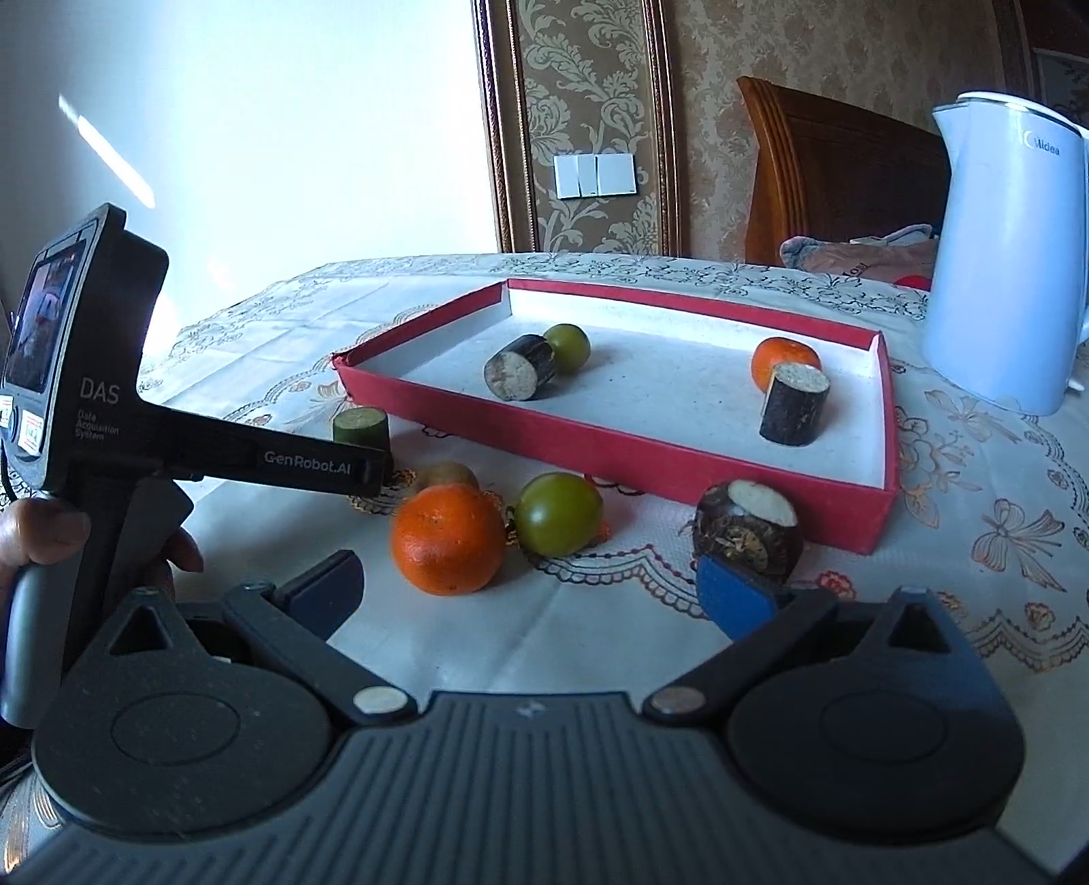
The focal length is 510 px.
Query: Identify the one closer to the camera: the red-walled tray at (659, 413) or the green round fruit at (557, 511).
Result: the green round fruit
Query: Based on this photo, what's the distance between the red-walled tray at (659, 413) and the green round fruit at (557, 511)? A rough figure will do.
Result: ~0.12m
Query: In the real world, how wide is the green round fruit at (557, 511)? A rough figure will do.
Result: ~0.03m
